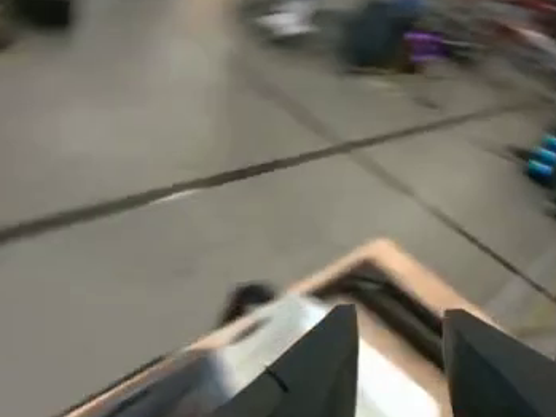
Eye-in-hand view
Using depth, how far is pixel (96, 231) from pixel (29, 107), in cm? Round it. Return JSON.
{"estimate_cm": 83}

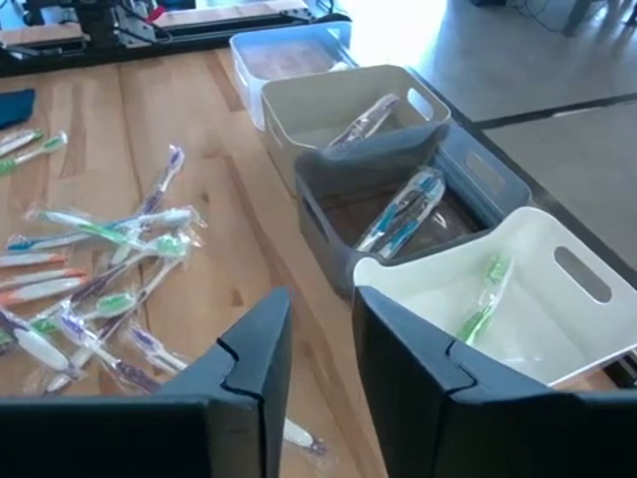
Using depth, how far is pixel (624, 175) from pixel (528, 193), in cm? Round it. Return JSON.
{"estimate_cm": 186}

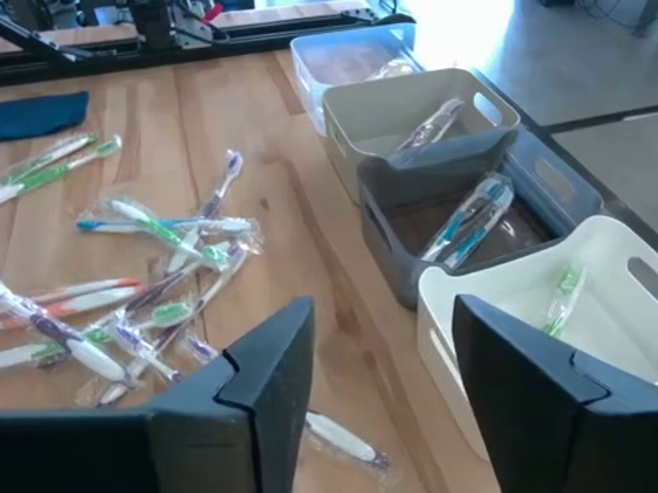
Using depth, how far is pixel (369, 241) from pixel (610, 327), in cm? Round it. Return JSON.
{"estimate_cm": 23}

